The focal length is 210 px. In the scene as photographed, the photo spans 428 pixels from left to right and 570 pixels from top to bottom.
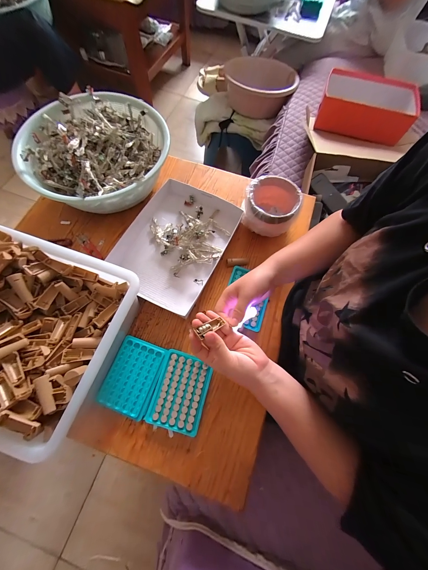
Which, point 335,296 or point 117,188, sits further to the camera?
point 117,188

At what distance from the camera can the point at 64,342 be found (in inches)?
13.58

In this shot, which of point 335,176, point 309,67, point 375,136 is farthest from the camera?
point 309,67

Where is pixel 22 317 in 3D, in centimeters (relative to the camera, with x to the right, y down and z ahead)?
(-32.1, 5.4, 35.0)

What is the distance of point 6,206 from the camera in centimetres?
117.2

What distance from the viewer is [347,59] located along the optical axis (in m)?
1.044

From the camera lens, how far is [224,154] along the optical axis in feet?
4.024

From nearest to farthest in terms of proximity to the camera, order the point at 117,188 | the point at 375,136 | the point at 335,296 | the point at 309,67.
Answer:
the point at 335,296 → the point at 117,188 → the point at 375,136 → the point at 309,67

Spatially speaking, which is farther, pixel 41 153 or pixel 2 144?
pixel 2 144

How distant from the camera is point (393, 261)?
0.228m

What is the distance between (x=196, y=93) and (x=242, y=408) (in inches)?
79.81

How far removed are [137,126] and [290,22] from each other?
1125 mm

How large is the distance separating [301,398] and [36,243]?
518mm

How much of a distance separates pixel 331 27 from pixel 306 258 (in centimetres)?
148.2

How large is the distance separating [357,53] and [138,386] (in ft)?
5.500

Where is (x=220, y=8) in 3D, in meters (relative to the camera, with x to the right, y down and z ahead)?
(0.030, -1.241, 0.964)

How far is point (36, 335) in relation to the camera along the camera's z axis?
13.59 inches

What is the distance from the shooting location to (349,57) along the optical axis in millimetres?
1046

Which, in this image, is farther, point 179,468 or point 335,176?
point 335,176

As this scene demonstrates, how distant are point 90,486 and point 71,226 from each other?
954mm

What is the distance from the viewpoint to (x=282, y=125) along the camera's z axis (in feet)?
2.840

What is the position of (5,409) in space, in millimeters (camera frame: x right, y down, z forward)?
(-277, 166, 275)

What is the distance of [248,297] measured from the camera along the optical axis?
34.5cm
